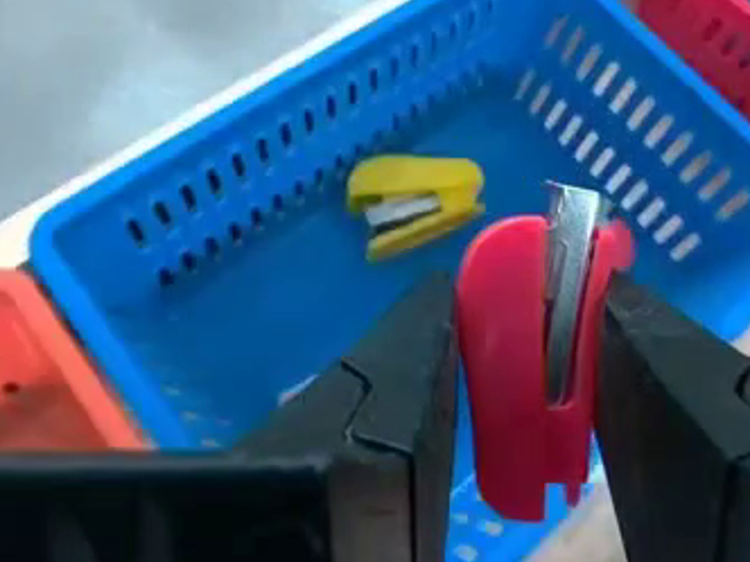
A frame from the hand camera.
Turn the picture a quarter turn counterclockwise: would the red staple remover be above or below the yellow stapler? Answer in JSON. Answer: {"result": "above"}
If a push sent the yellow stapler sliding away from the red staple remover, which direction would it head from the camera's viewpoint, right or left? Answer in JSON. Answer: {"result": "left"}
If this image were displayed mirrored, would the part of the blue basket at <215, 287> show up on the right or left half? Answer in JSON. Answer: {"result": "right"}
Were both items moved onto the same ray from the camera without changing their distances, which would be the occluded one, the red staple remover or the yellow stapler? Answer in JSON. Answer: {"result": "the yellow stapler"}
Switching sharp focus from the yellow stapler to the red staple remover, should the focus distance move nearer or farther? Answer in JSON. Answer: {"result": "nearer"}
